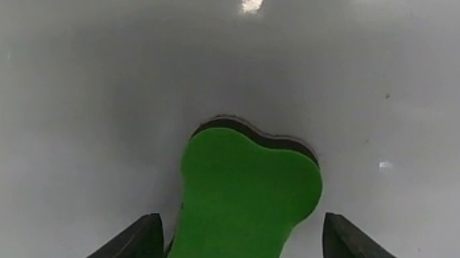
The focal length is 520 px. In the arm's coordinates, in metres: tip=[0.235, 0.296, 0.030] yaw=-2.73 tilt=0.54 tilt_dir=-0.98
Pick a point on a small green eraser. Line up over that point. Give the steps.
Small green eraser: pixel (251, 182)
Going straight down, the gripper lands at: (243, 219)
Gap right in the image ≈ 0.002 m
Gap up in the image ≈ 0.012 m
Image right, in the arm's axes = (cos(yaw), sin(yaw)) = (cos(-2.73), sin(-2.73)) = (-0.916, -0.400)
Image up, in the arm's axes = (-sin(yaw), cos(yaw)) = (0.400, -0.916)
Move = gap right * image right + gap up * image up = 0.002 * (-0.916, -0.400) + 0.012 * (0.400, -0.916) = (0.003, -0.012) m
New position = tip + move = (0.235, 0.296) + (0.003, -0.012) = (0.238, 0.284) m
Length of the move = sqrt(0.003^2 + (-0.012)^2) = 0.012 m
Already lined up (within 0.02 m)? 0.012 < 0.02, so yes
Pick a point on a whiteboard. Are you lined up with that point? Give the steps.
Whiteboard: pixel (40, 12)
Going straight down, the gripper lands at: (243, 219)
Gap right in the image ≈ -0.064 m
Gap up in the image ≈ 0.059 m
Image right, in the arm's axes = (cos(yaw), sin(yaw)) = (cos(-2.73), sin(-2.73)) = (-0.916, -0.400)
Image up, in the arm's axes = (-sin(yaw), cos(yaw)) = (0.400, -0.916)
Move = gap right * image right + gap up * image up = -0.064 * (-0.916, -0.400) + 0.059 * (0.400, -0.916) = (0.082, -0.028) m
New position = tip + move = (0.235, 0.296) + (0.082, -0.028) = (0.317, 0.268) m
Length of the move = sqrt(0.082^2 + (-0.028)^2) = 0.087 m
Lined up (within 0.02 m)? 0.087 >= 0.02, so no
